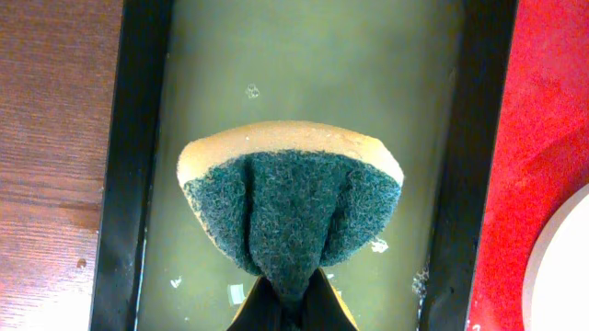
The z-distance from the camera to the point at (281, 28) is 0.180 m.
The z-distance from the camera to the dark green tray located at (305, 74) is 0.181 m.
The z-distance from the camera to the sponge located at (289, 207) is 0.069 m.
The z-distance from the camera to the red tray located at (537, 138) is 0.181 m.
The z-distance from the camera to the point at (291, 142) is 0.067 m.
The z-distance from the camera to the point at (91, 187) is 0.190 m.
